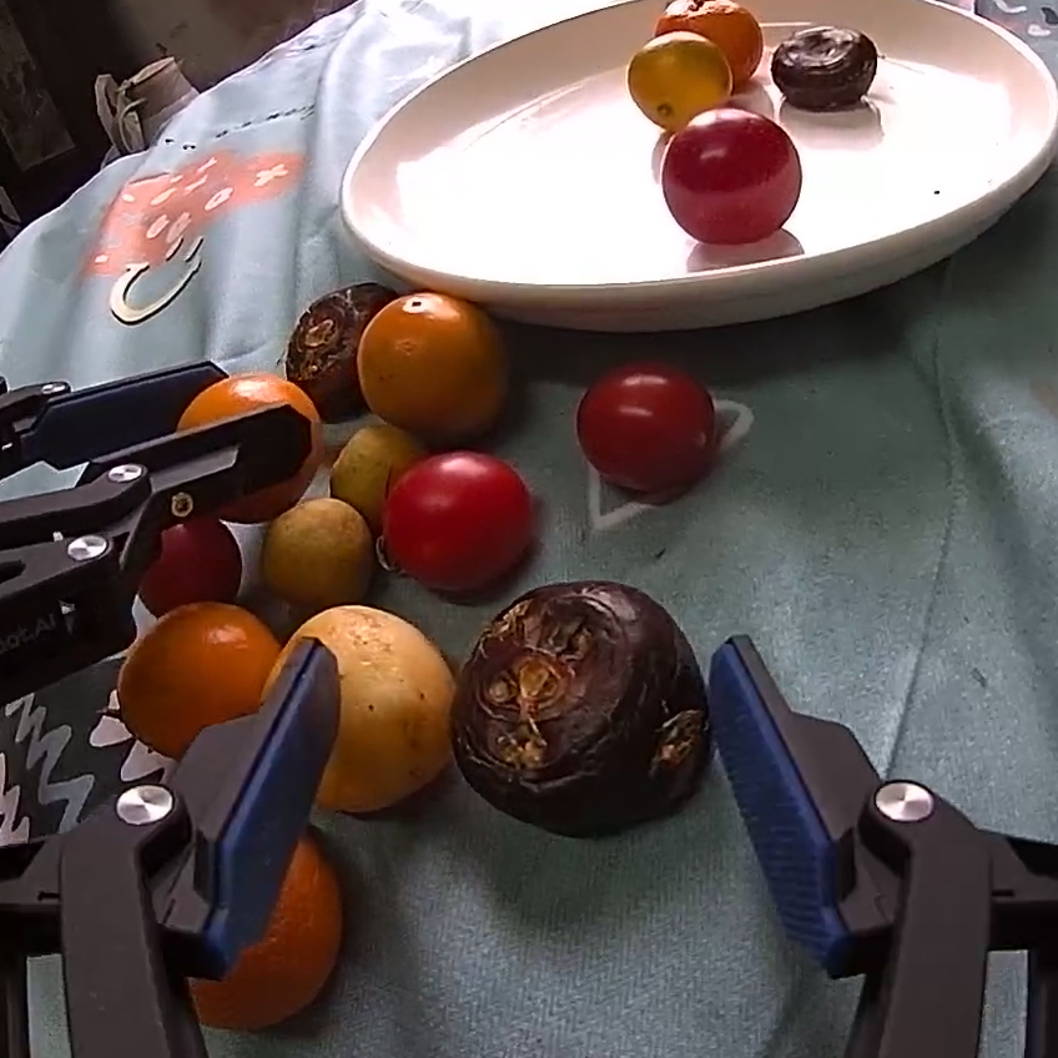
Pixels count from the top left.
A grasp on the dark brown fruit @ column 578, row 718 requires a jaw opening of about 1.6 inches.
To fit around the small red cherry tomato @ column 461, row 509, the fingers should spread 1.3 inches.
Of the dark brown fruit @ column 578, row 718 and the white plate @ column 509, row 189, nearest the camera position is the dark brown fruit.
